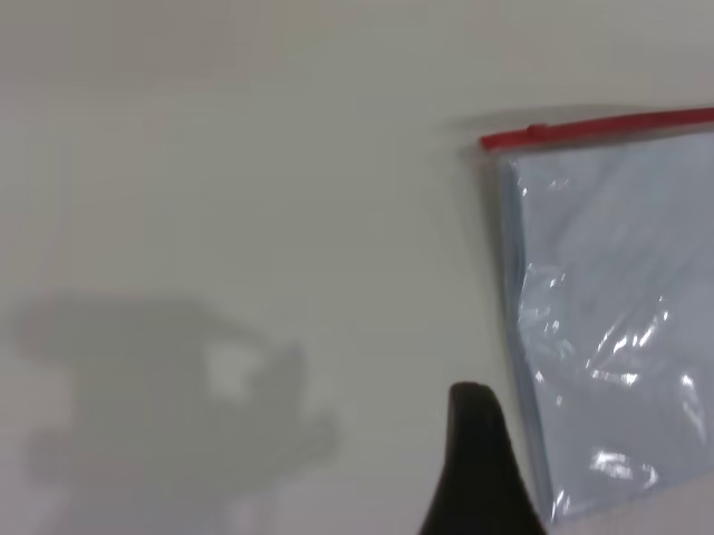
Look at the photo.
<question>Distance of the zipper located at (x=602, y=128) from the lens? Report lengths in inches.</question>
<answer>17.5 inches.</answer>
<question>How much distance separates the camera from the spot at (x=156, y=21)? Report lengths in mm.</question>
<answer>383 millimeters.</answer>
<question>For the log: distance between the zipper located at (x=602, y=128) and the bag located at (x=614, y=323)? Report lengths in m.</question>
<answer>0.126 meters.</answer>
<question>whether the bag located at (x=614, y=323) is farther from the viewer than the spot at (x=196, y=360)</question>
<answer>Yes.</answer>
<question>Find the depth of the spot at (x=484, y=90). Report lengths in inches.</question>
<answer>17.1 inches.</answer>
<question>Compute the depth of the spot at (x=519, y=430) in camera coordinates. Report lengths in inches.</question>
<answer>16.2 inches.</answer>
